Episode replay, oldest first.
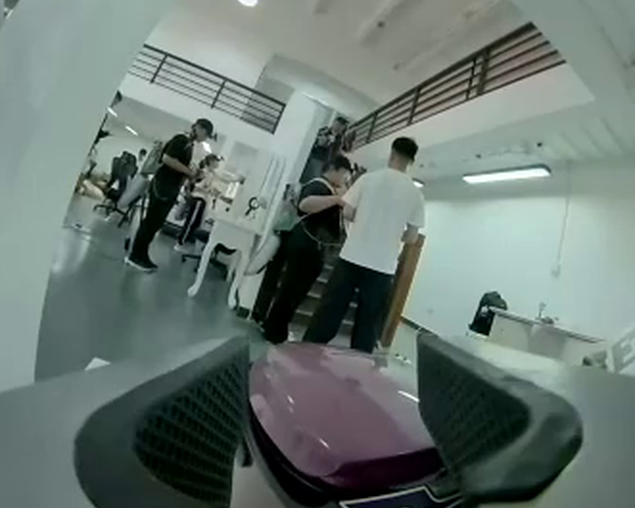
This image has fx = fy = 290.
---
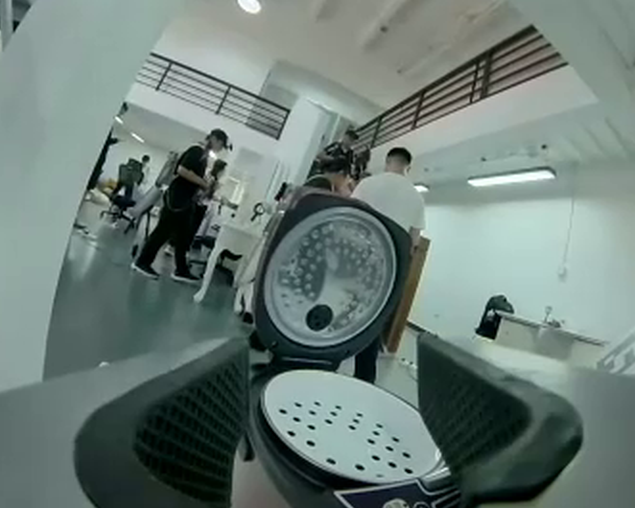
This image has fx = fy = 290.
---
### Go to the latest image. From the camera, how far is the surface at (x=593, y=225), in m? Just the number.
2.23

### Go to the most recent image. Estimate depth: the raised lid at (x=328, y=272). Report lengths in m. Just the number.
0.47

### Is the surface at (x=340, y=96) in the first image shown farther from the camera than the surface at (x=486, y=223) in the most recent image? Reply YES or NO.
YES.

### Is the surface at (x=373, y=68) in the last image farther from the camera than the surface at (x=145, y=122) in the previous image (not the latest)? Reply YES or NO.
YES.

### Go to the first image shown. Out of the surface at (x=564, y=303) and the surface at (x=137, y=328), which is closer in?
surface at (x=137, y=328)

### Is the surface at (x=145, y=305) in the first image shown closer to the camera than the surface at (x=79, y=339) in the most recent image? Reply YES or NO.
NO.

